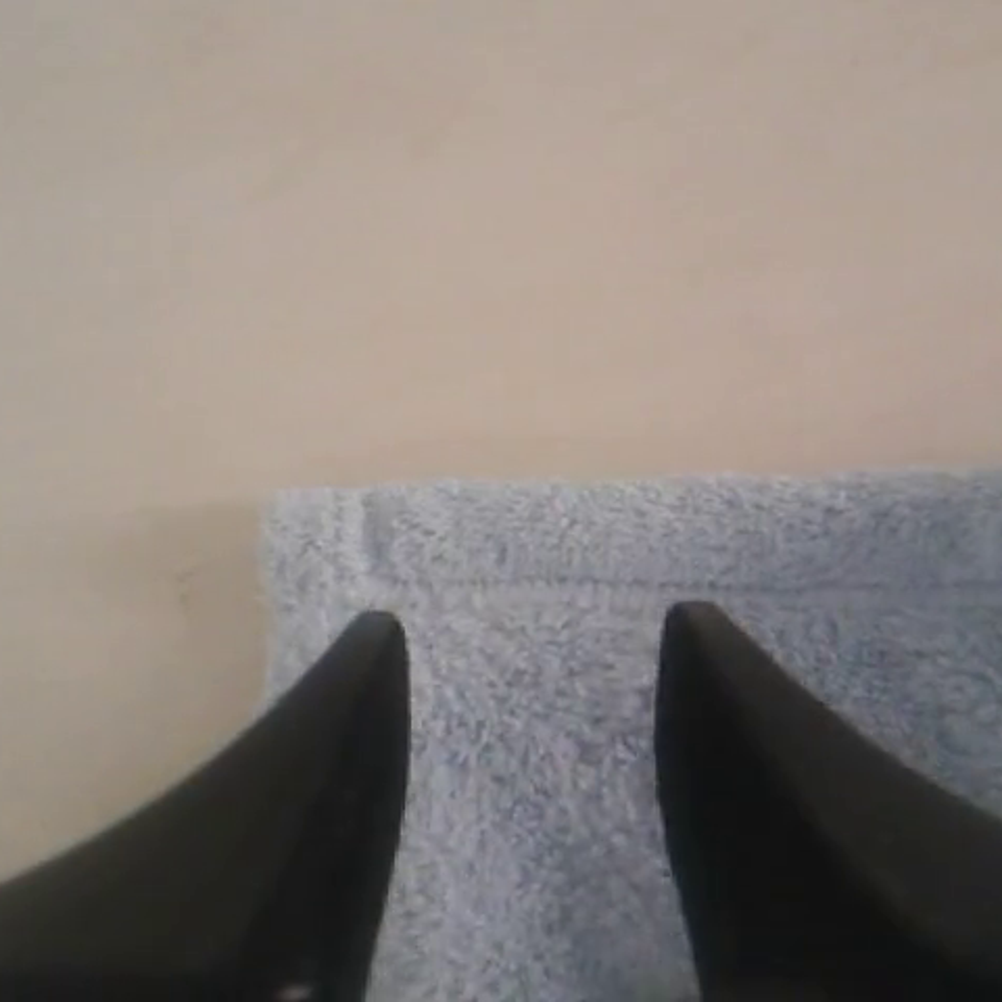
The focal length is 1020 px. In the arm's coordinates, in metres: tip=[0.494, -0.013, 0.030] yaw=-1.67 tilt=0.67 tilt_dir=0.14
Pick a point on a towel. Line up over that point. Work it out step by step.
Towel: pixel (998, 621)
Spot straight below the gripper: (593, 737)
Error right in the picture ≈ 0.061 m
Error up in the picture ≈ 0.018 m
Picture right, in the arm's axes = (cos(yaw), sin(yaw)) = (cos(-1.67), sin(-1.67)) = (-0.099, -0.995)
Picture up, in the arm's axes = (-sin(yaw), cos(yaw)) = (0.995, -0.099)
Move = error right * picture right + error up * picture up = 0.061 * (-0.099, -0.995) + 0.018 * (0.995, -0.099) = (0.012, -0.062) m
New position = tip + move = (0.494, -0.013) + (0.012, -0.062) = (0.506, -0.075) m
Length of the move = sqrt(0.012^2 + (-0.062)^2) = 0.063 m
Already lined up (within 0.02 m)? 0.063 >= 0.02, so no
